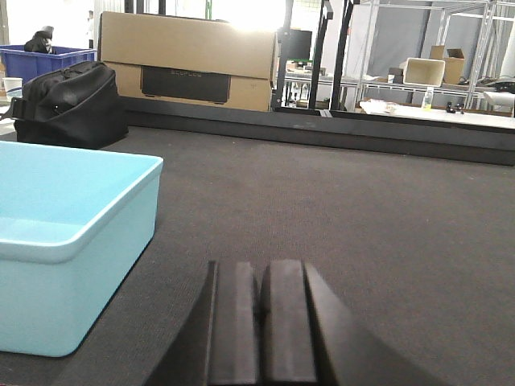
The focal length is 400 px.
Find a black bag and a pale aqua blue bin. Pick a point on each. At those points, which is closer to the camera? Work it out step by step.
Black bag: pixel (70, 106), depth ≈ 82.7 cm
Pale aqua blue bin: pixel (77, 208), depth ≈ 50.7 cm
Comparison: 50.7 < 82.7
Answer: pale aqua blue bin
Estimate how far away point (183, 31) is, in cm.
107.3
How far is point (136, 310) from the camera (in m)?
0.374
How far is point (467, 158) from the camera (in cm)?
105.2
